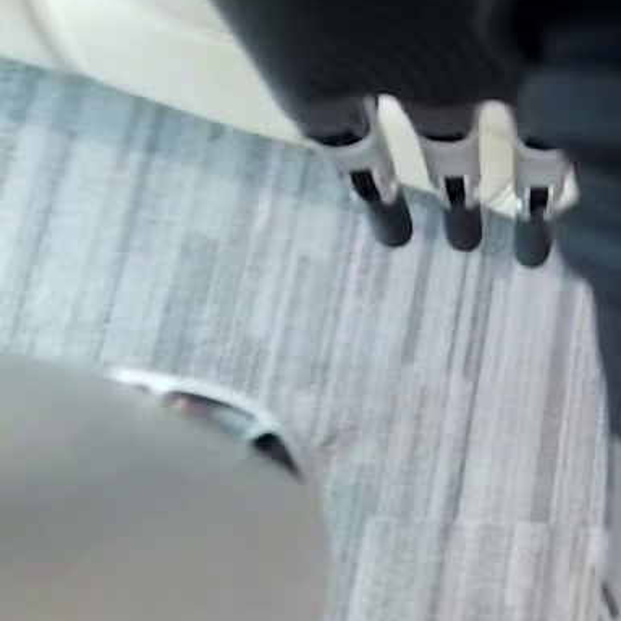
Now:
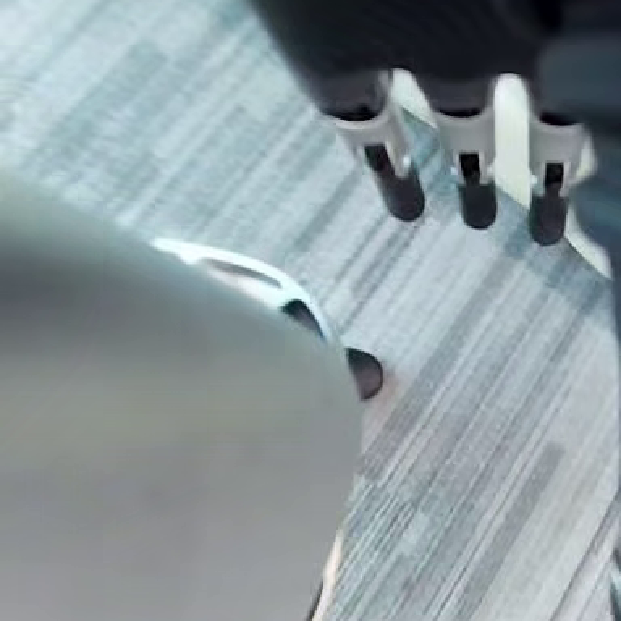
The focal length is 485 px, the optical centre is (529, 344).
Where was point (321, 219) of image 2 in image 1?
[421, 331]
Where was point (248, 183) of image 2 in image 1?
[351, 329]
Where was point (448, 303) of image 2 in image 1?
[546, 353]
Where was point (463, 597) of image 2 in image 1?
out of view
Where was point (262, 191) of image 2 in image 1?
[365, 330]
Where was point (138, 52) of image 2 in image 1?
[201, 252]
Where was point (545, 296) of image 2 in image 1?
hidden
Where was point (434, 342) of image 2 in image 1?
[549, 391]
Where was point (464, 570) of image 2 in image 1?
out of view
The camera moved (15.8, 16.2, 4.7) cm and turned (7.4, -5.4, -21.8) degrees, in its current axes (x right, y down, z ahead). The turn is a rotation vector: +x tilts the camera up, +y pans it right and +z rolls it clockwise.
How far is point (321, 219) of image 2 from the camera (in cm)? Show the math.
In image 1: (421, 331)
Lens distortion: small
Corrected for the turn = (421, 331) rotated by (-7.4, 5.4, 21.8) degrees = (468, 362)
Shift in x = 468 - 321 = 147 px
Pixels from centre = 468 - 529 = -61 px
Depth = (focal length × move right - pixels from centre × move ahead) / shift = (485 × 15.8 - (-61) × 4.7) / 147 = (7663 - (-286.7)) / 147 = 7949.7 / 147 = 54.1 cm
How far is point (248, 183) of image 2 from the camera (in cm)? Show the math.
In image 1: (351, 329)
Lens distortion: small
Corrected for the turn = (351, 329) rotated by (-7.4, 5.4, 21.8) degrees = (407, 335)
Shift in x = 407 - 248 = 159 px
Pixels from centre = 407 - 529 = -122 px
Depth = (focal length × move right - pixels from centre × move ahead) / shift = (485 × 15.8 - (-122) × 4.7) / 159 = (7663 - (-573.4)) / 159 = 8236.4 / 159 = 51.8 cm
